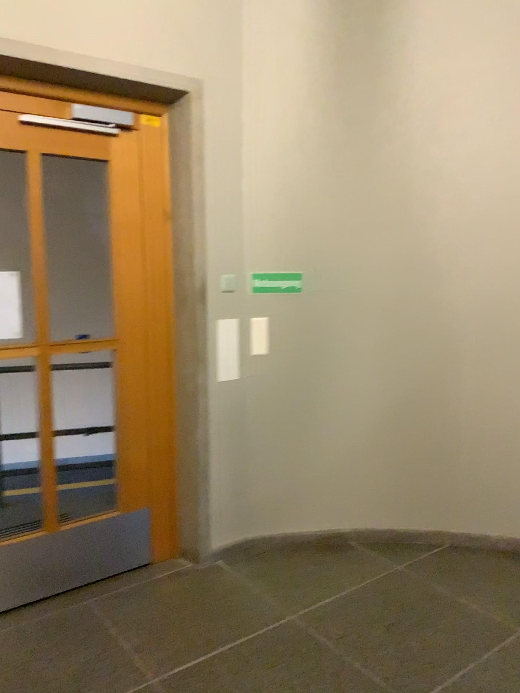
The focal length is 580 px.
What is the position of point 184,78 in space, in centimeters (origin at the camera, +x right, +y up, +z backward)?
(-35, 123, -272)

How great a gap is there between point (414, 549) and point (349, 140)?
7.42 ft

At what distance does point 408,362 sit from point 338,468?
0.72 meters

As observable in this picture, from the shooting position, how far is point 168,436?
3.07m

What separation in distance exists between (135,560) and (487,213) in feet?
8.55

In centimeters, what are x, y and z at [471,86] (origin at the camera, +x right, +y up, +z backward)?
(111, 132, -301)

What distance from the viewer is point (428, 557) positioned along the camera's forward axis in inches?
122

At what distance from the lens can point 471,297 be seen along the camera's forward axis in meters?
3.14

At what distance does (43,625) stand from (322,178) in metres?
2.54

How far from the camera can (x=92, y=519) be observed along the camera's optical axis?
285 centimetres

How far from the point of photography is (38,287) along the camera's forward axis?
2559 mm

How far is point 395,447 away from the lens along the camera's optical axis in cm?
329

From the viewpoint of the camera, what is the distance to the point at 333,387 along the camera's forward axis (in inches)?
128

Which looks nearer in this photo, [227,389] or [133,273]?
[133,273]

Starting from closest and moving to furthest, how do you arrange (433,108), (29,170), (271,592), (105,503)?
(29,170), (271,592), (433,108), (105,503)

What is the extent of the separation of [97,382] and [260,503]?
154 cm

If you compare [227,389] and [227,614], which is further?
[227,389]

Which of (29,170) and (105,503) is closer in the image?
(29,170)

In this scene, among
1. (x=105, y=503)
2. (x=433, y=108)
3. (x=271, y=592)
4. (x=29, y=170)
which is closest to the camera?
(x=29, y=170)

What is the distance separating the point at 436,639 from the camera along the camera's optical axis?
7.98 ft

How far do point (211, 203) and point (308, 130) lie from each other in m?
0.67

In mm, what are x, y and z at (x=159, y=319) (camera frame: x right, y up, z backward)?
(-511, 100, -2973)

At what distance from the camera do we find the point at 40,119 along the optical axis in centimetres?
251
